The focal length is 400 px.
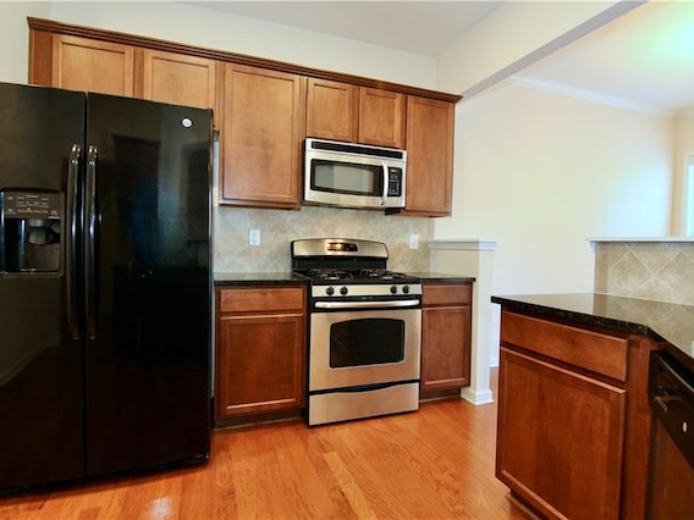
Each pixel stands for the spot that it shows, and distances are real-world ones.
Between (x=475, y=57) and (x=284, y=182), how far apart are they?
5.42ft

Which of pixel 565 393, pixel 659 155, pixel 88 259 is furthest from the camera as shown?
pixel 659 155

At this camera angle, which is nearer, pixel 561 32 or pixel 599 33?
pixel 561 32

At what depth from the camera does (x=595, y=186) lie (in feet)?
13.5

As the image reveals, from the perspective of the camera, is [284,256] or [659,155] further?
[659,155]

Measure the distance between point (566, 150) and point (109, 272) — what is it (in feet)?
13.3

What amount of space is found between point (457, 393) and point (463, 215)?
1.52 m

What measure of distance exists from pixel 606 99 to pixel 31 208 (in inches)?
191

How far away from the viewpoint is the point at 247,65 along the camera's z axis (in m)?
2.59

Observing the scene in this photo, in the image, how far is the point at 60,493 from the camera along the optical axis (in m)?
1.82

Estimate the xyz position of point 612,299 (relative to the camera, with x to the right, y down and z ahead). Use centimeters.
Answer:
(115, 17, 171)

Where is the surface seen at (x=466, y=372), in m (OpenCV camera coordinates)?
(0.88, 0.83, 2.94)

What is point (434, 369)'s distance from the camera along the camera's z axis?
284 cm

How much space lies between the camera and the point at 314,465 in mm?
2068

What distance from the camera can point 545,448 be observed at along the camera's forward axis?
5.04 feet

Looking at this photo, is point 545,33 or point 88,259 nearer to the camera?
point 88,259

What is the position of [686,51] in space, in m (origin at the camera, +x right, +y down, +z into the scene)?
(2.67, -1.64, 3.10)

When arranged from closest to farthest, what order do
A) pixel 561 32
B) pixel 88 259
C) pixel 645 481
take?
1. pixel 645 481
2. pixel 88 259
3. pixel 561 32

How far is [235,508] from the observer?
1.73m

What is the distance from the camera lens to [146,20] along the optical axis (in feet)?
8.83

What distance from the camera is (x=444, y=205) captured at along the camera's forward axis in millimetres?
3132

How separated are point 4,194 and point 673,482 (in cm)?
244

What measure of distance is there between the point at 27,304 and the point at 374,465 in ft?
5.73
